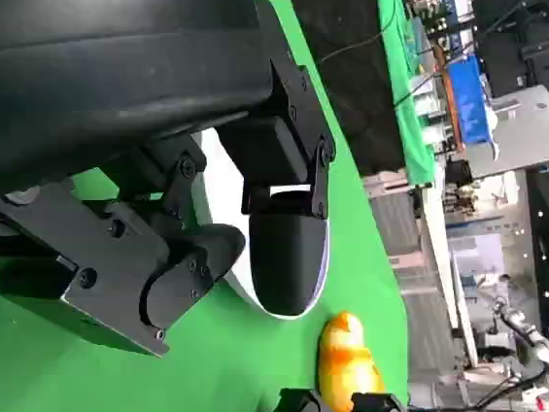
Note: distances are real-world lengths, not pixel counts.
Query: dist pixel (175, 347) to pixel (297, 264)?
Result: 0.11 metres.
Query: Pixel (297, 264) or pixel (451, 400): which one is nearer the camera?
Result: Pixel (297, 264).
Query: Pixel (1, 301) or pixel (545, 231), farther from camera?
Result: Pixel (545, 231).
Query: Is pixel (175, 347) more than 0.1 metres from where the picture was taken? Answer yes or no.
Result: Yes.
